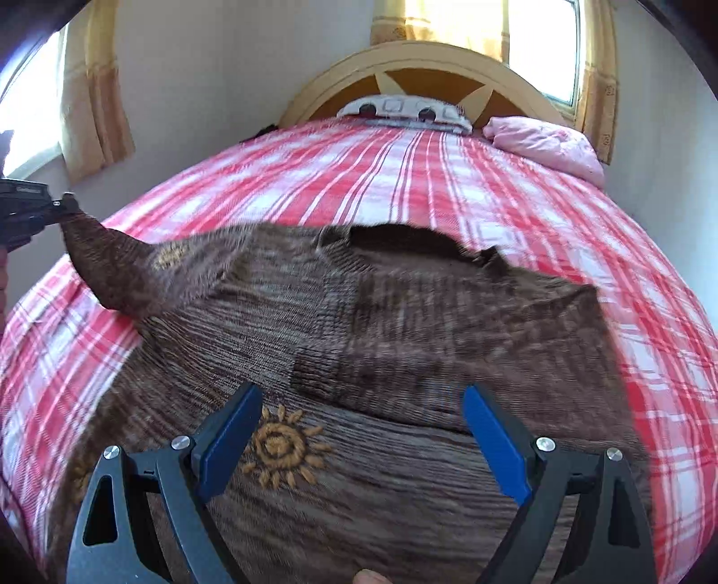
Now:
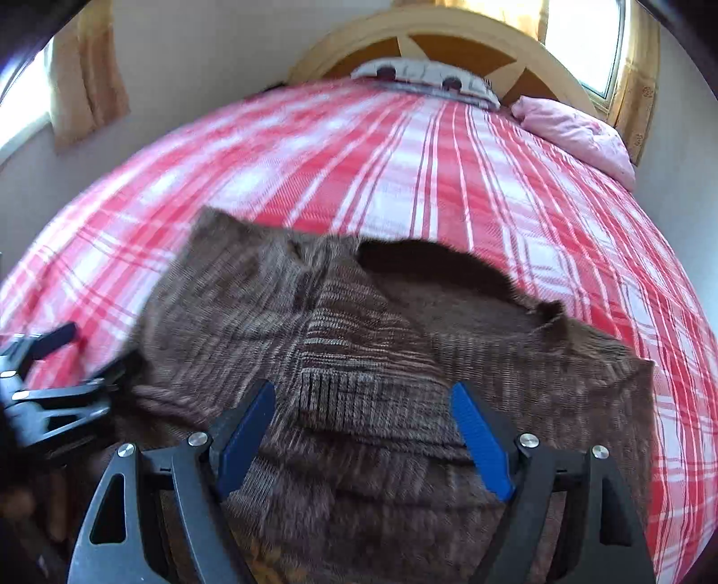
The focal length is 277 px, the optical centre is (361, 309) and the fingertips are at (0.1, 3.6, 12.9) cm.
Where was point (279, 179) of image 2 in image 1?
[287, 198]
